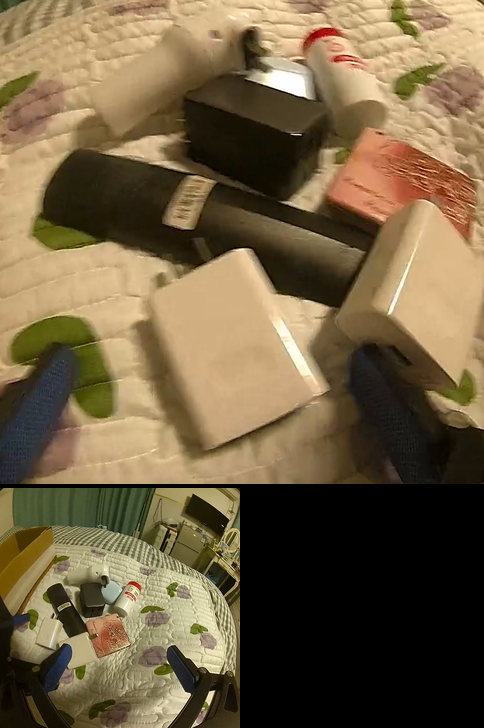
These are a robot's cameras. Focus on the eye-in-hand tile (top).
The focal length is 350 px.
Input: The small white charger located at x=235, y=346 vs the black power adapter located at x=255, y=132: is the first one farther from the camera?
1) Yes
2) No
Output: 2
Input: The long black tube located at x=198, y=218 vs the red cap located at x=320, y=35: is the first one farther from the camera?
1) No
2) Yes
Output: 1
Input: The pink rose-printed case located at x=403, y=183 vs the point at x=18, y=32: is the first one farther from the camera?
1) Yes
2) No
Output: 2
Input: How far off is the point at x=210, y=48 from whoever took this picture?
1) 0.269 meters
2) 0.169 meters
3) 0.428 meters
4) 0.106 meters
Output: 2
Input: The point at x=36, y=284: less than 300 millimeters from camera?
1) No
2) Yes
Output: 2
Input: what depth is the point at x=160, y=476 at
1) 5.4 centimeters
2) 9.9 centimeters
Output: 2
